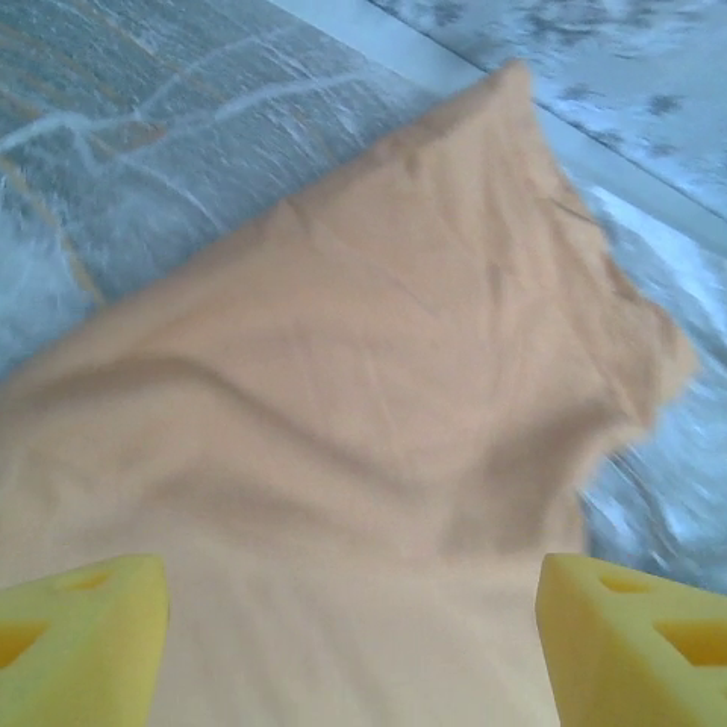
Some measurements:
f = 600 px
<question>After a 3.4 cm push forward along its pointing axis, is the end effector still shy of the cloth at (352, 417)?</question>
<answer>Yep.</answer>
